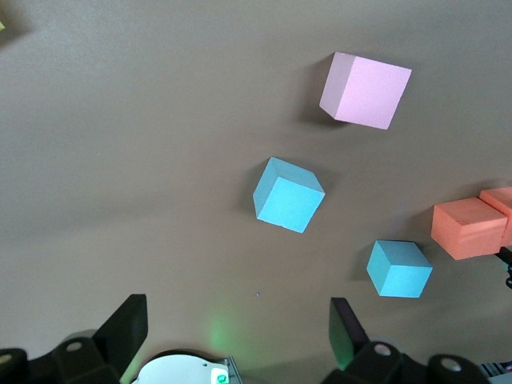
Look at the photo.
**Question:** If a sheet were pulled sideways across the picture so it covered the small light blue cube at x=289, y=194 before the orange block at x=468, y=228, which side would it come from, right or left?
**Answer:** left

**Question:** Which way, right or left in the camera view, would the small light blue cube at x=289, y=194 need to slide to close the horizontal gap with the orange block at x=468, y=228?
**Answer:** right

